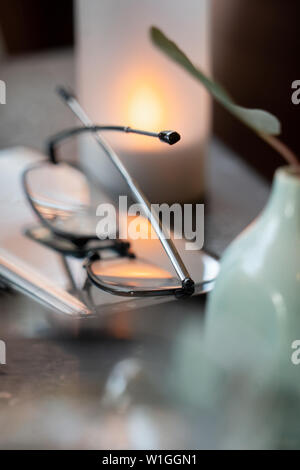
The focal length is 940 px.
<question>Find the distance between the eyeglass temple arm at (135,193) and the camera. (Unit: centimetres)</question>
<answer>Maybe 46.2 cm.</answer>
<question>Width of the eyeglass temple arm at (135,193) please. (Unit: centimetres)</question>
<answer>It's about 0.4 cm across.</answer>
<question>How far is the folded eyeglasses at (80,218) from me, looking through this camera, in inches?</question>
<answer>I'd say 20.3 in.</answer>
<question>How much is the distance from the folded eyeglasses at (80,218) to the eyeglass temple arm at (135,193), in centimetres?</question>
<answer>Somewhere around 6.2 cm.</answer>
